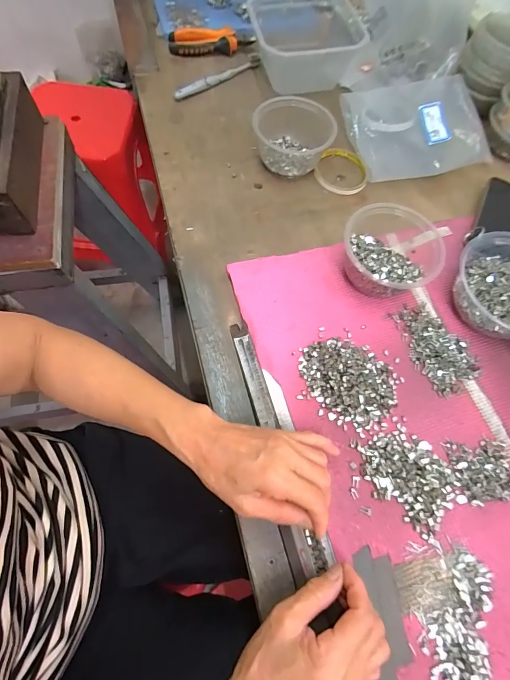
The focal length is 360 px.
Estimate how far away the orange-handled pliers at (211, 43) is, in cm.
63.4
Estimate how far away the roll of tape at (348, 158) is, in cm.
54.5
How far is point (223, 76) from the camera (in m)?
0.603
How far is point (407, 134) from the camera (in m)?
0.547
